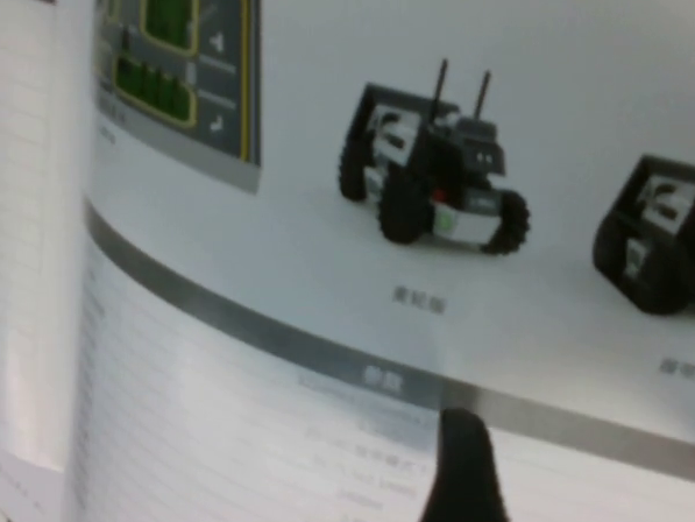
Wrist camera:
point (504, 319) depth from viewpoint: 4.7 inches.
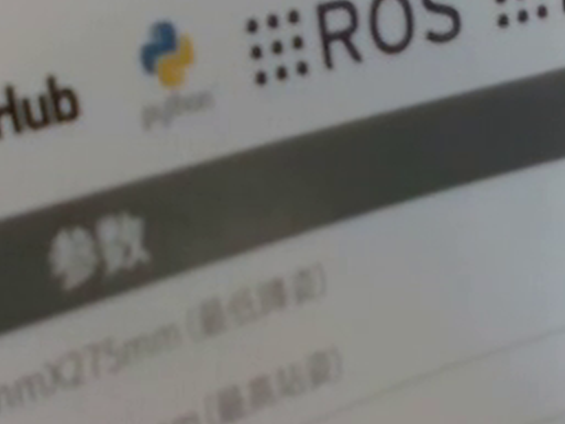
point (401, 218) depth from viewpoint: 4.6 inches.
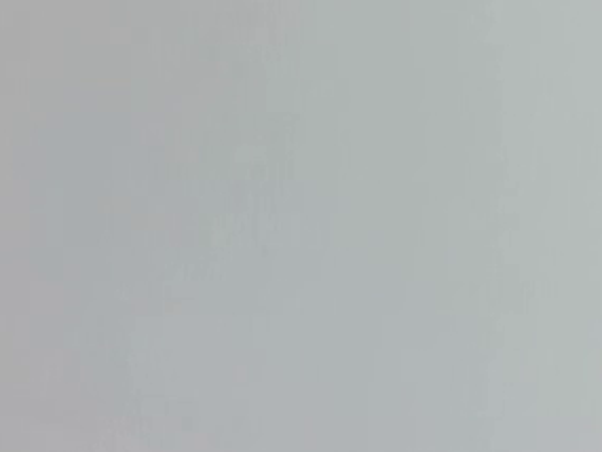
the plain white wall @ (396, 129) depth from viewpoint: 20.2 inches.
